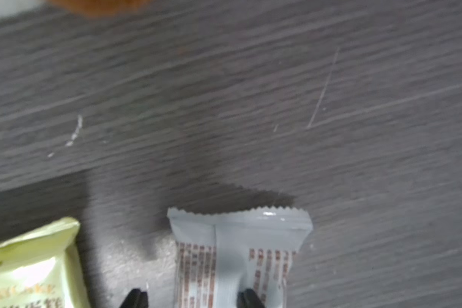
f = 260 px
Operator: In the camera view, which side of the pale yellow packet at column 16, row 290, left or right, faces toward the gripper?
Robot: right
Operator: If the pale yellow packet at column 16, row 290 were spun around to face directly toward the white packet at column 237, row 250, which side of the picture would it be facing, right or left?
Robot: right
